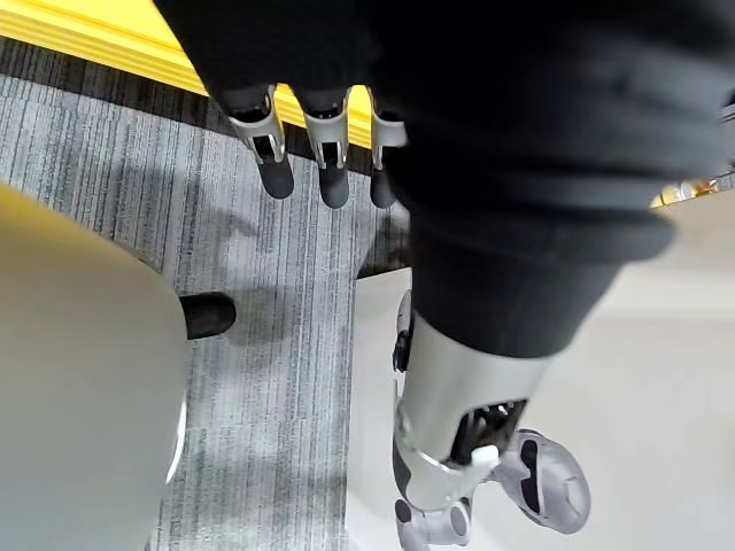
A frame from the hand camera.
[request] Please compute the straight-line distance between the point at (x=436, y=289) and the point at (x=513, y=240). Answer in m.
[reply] 0.020 m
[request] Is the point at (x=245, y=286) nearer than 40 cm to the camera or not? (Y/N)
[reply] N
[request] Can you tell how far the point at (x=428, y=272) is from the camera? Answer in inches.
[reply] 3.0 in
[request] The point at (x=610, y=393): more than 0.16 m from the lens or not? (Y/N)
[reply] Y
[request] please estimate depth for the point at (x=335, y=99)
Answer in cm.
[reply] 12.1 cm
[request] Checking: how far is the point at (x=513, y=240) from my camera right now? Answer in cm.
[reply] 6.6 cm
